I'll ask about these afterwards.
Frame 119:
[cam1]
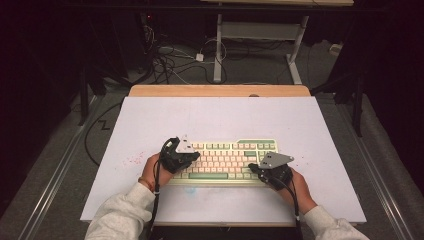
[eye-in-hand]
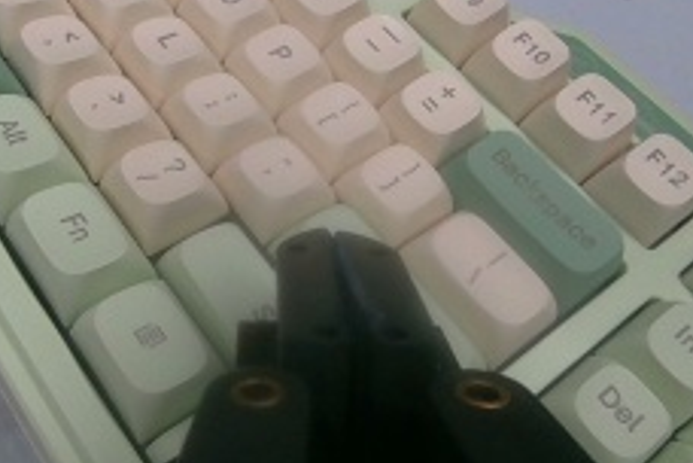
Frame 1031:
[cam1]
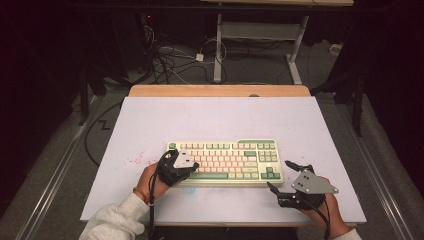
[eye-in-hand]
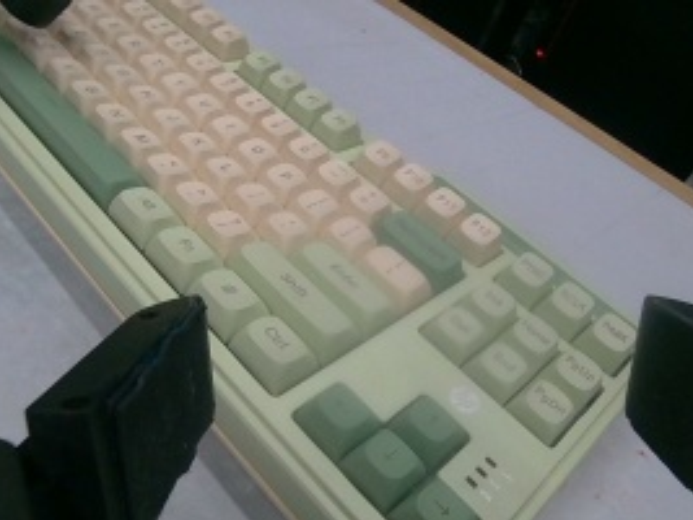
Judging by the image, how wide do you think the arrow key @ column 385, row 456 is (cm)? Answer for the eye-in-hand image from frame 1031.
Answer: 1.7cm
